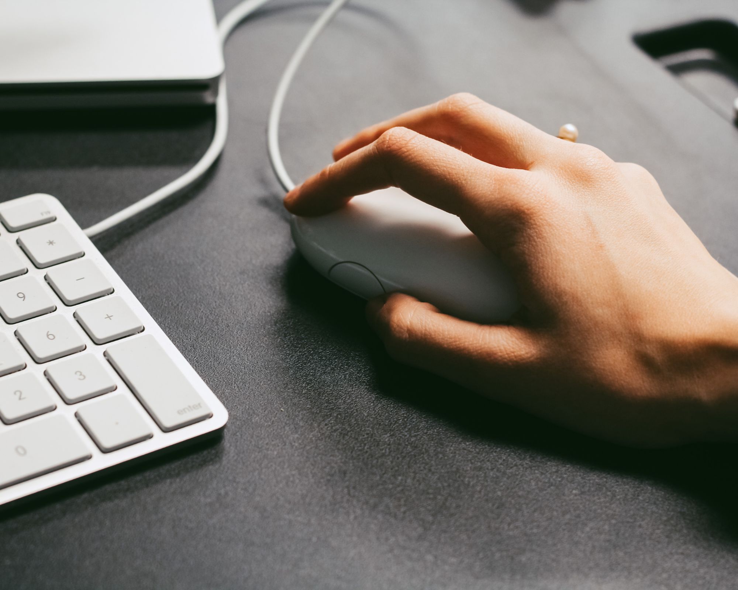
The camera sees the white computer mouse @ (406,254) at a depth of 13.8 in.
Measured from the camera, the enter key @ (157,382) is 12.3 in away.
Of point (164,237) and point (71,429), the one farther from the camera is point (164,237).
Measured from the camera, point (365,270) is 13.9 in away.
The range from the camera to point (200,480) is 12.1 in.
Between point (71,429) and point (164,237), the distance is 4.1 in.
